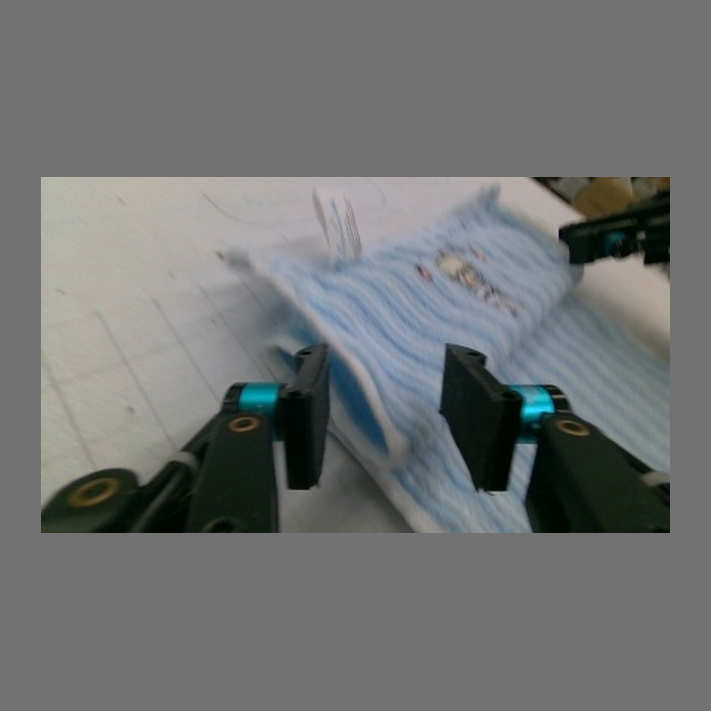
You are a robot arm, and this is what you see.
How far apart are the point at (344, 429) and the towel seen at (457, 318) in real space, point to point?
111 mm.
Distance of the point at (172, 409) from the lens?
112 mm.
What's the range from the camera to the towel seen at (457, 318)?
187 mm.
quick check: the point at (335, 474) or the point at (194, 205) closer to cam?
The point at (335, 474).
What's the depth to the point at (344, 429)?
108 mm.
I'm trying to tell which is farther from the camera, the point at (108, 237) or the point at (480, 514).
The point at (108, 237).
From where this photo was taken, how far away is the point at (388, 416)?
110 mm.
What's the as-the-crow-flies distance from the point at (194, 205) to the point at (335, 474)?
164 mm.
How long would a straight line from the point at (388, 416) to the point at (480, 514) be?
48 mm.
